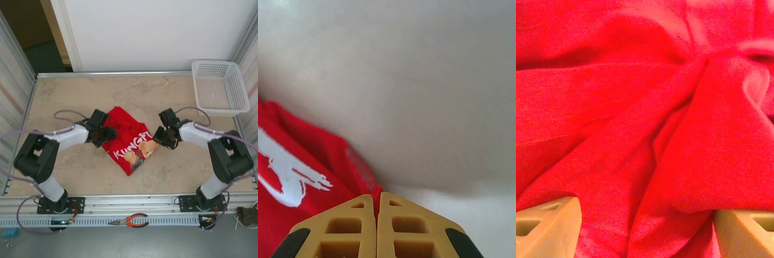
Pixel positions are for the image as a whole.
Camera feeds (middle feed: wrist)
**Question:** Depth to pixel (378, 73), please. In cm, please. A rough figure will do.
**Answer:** Approximately 9cm

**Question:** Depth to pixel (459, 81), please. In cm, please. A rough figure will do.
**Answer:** Approximately 8cm

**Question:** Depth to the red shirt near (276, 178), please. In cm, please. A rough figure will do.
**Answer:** Approximately 11cm

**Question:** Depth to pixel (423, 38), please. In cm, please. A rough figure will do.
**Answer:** Approximately 8cm

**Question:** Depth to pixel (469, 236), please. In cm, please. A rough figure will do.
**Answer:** Approximately 10cm

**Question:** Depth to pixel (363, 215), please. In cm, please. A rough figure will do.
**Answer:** Approximately 7cm

